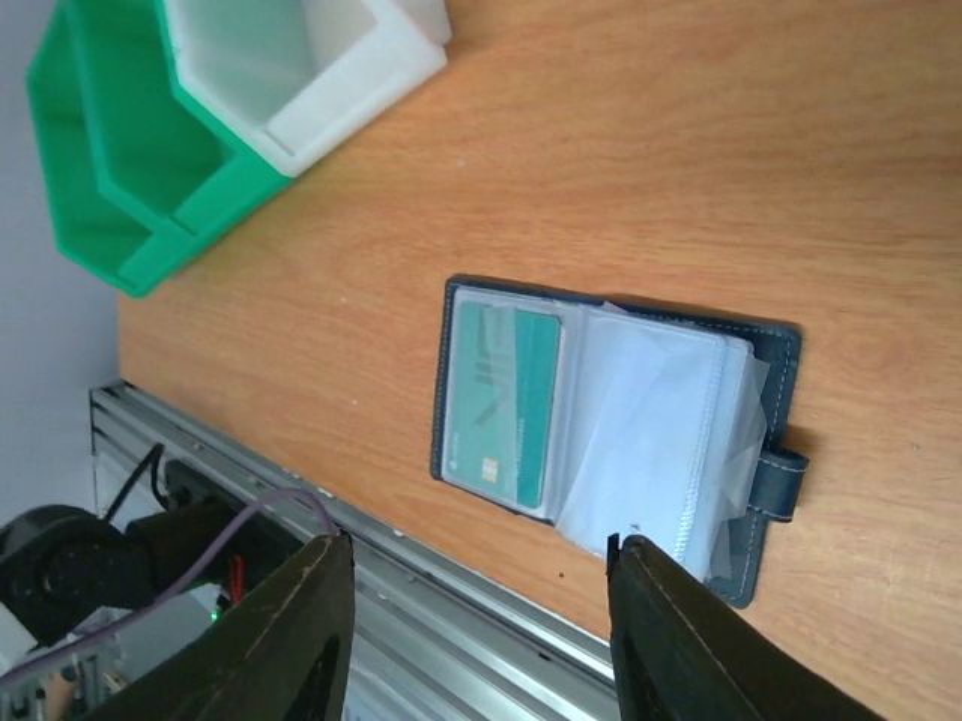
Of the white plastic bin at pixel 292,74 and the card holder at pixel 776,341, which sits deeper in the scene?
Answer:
The white plastic bin sits farther back.
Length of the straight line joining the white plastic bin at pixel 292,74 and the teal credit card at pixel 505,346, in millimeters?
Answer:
Somewhere around 197 mm.
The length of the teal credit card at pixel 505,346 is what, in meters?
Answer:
around 0.088 m
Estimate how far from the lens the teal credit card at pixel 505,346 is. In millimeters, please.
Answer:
Approximately 261 mm.
